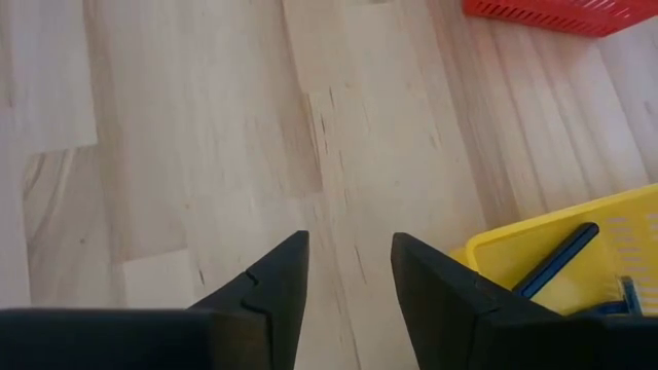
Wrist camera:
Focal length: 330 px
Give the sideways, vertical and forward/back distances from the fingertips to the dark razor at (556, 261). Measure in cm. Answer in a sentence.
Shift 14.5 cm to the right, 7.0 cm down and 9.6 cm forward.

